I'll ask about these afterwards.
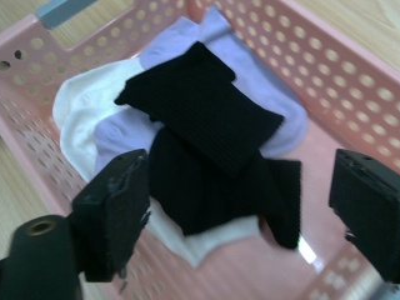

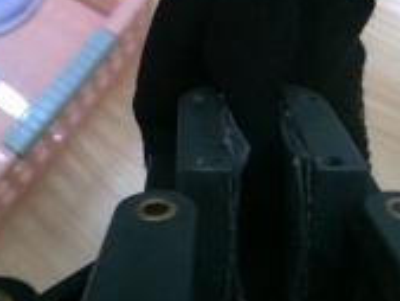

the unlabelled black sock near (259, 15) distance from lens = 99mm
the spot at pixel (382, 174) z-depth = 334mm
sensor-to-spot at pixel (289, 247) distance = 85mm
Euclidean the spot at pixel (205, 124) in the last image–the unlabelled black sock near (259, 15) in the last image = 26mm
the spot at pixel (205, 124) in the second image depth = 91mm
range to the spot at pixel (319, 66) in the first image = 205mm
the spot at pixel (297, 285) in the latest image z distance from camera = 83mm
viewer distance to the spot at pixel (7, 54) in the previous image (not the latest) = 213mm
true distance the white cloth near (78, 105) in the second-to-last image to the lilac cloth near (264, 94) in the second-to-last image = 174mm
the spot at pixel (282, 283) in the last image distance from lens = 90mm
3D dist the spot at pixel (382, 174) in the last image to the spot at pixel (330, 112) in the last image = 259mm
